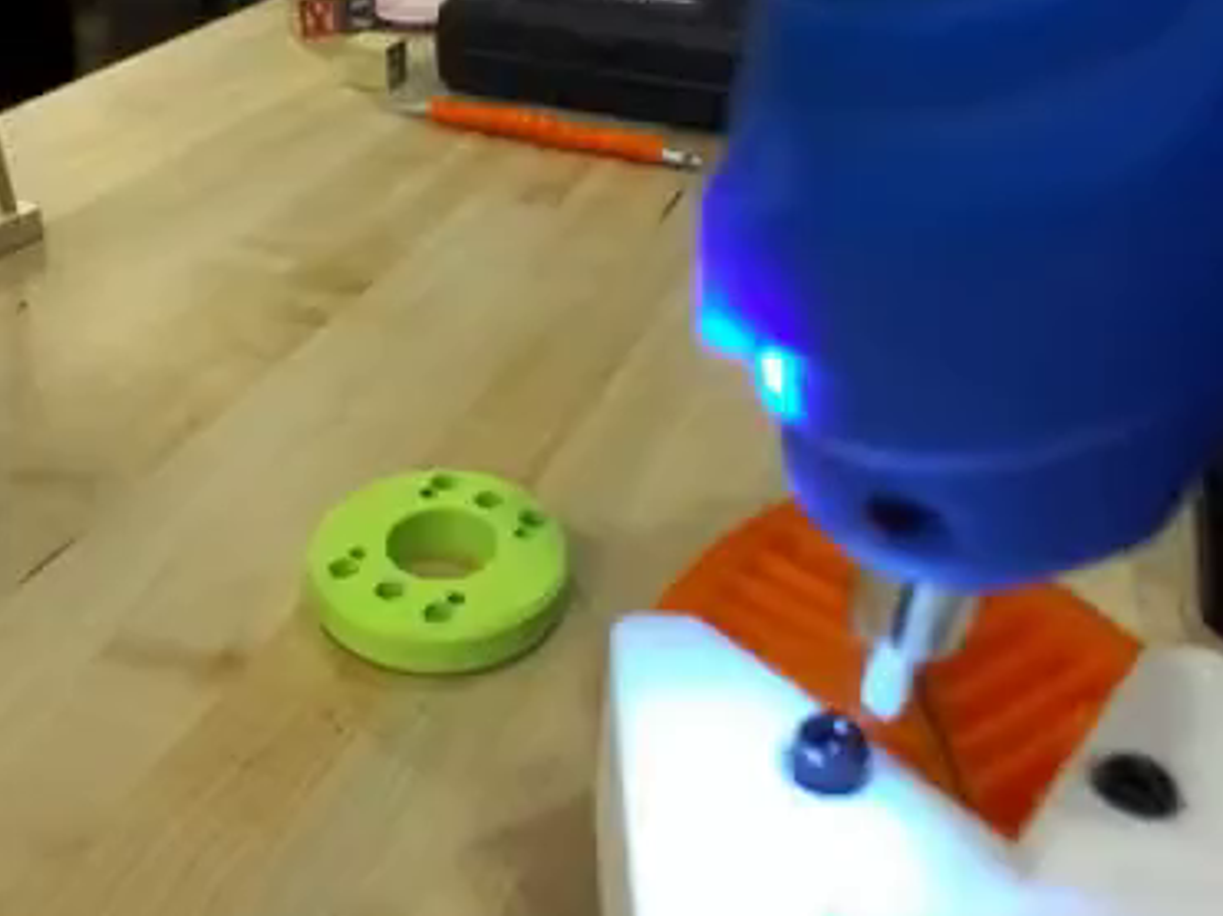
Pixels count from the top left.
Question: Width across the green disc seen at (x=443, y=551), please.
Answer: 0.085 meters.

